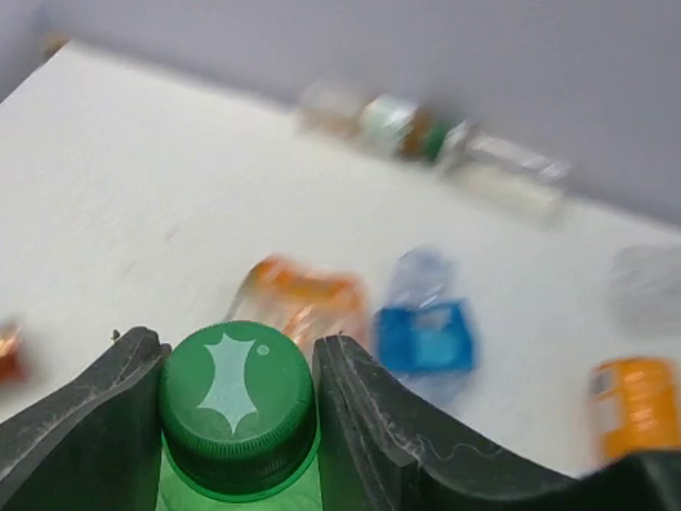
Query: To grasp the green screw cap near (235, 376), what opening width is needed?
Result: The real width of the green screw cap near (235, 376) is roughly 28 mm.
Query: How far does the green screw cap near (235, 376) lie from the point of view of this shot?
Result: The camera sees the green screw cap near (235, 376) at a depth of 125 mm.
